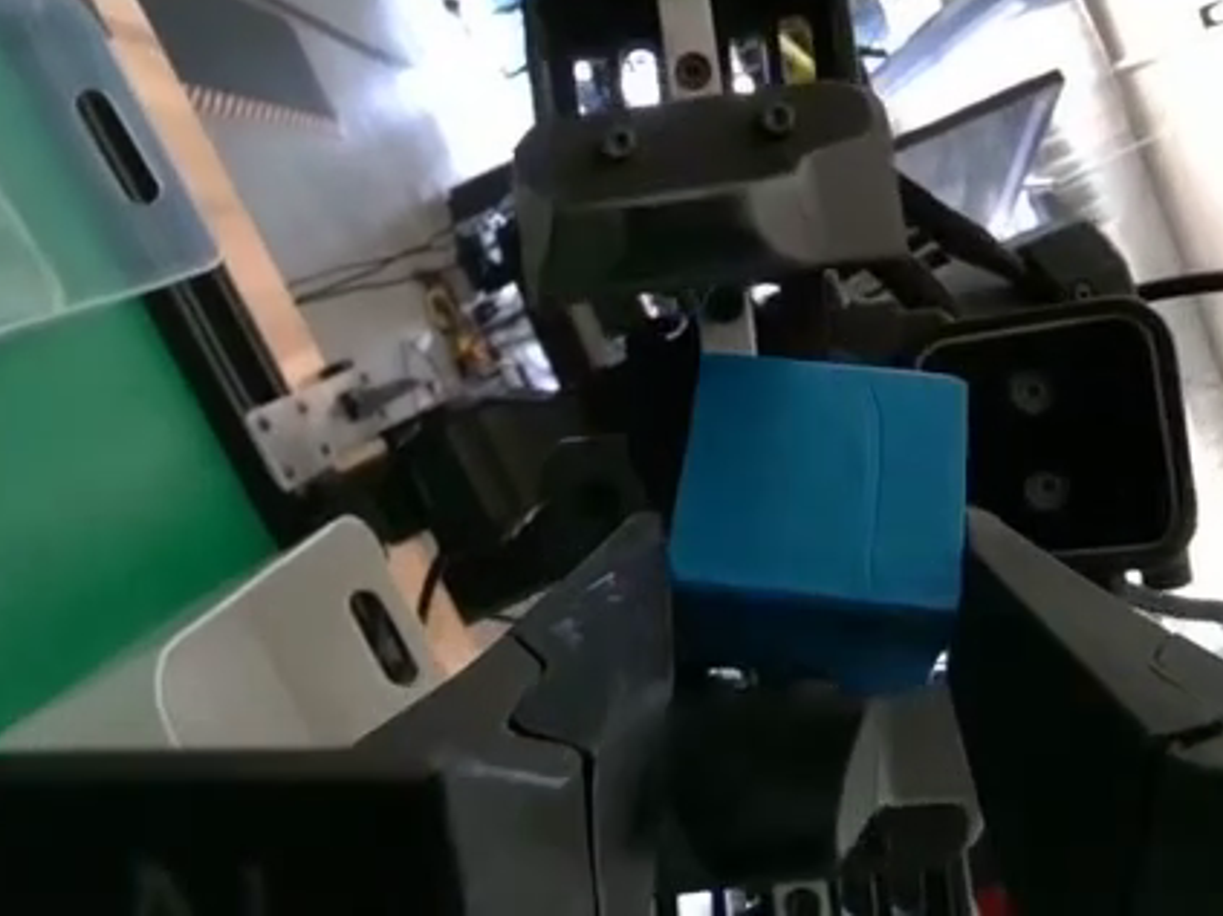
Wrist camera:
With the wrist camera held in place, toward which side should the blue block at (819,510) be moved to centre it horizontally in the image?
left

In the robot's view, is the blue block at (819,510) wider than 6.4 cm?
nope

